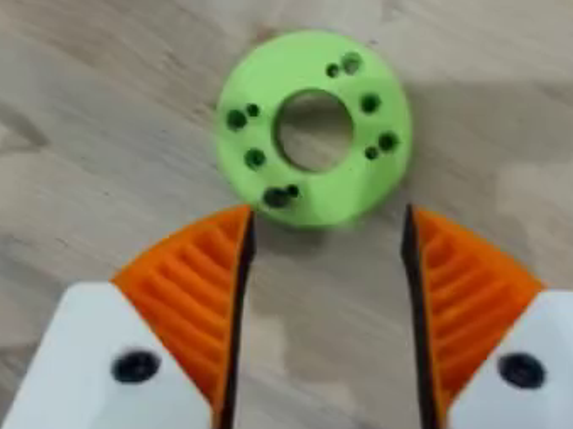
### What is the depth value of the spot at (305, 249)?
about 30.8 centimetres

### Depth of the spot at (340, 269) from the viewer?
about 30.8 centimetres

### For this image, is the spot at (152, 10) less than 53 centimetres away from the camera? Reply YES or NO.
YES

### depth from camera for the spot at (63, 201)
about 31.2 centimetres

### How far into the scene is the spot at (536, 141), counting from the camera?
about 29.3 centimetres

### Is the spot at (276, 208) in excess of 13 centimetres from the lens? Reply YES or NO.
YES

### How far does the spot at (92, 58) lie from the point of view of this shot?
about 30.2 centimetres

